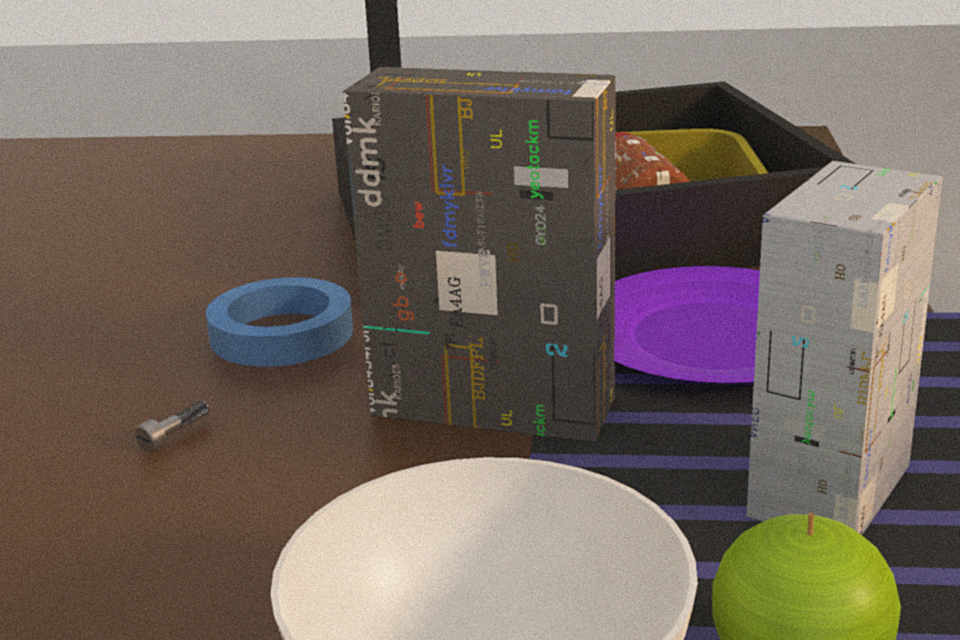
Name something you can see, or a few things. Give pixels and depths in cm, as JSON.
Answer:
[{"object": "box", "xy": [486, 246], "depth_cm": 76.2}, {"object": "bolt", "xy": [158, 432], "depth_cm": 80.2}]

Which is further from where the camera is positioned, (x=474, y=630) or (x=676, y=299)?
(x=676, y=299)

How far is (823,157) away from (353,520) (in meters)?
0.616

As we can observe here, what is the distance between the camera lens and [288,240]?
1143 mm

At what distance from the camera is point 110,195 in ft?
4.197

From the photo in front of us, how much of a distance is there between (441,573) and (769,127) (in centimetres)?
67.5

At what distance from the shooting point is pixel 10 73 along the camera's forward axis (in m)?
4.845

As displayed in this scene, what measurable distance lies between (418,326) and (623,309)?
21.2cm

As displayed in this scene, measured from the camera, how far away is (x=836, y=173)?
69.1 centimetres

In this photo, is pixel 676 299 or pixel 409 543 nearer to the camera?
pixel 409 543

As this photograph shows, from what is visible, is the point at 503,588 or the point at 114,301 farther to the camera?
the point at 114,301

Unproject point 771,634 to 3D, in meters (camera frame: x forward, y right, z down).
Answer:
(0.547, 0.125, 0.135)

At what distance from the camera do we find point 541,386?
31.12 inches

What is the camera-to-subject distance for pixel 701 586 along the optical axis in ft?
2.161

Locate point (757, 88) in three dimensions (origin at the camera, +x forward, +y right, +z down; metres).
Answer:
(4.201, 0.915, -0.763)

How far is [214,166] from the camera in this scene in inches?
53.28

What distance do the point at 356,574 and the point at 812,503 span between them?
250 millimetres

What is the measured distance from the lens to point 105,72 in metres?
4.795
